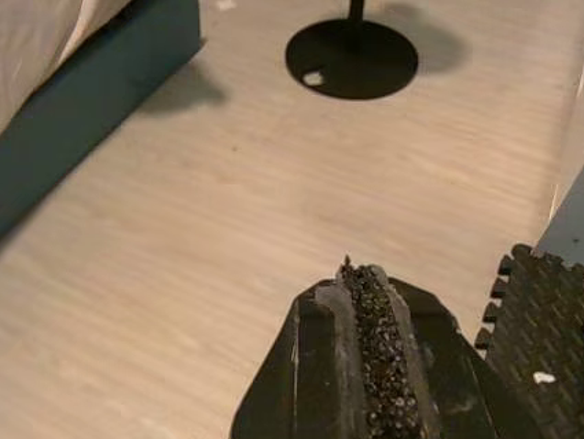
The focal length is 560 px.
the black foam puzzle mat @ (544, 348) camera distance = 83.8 cm
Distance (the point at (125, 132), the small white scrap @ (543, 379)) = 92.3 cm
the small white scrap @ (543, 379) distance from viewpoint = 81.1 cm
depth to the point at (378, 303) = 8.3 cm
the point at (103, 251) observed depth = 99.0 cm
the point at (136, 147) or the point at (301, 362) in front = the point at (301, 362)
